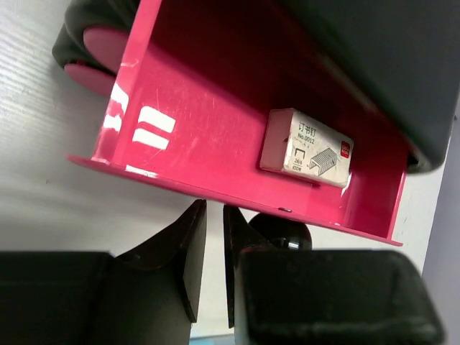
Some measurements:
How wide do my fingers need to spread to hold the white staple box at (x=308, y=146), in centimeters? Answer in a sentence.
Measured across, the white staple box at (x=308, y=146) comes to 3.2 cm.
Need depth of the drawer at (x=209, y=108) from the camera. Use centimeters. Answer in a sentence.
The range from the camera to the drawer at (x=209, y=108) is 13.7 cm.
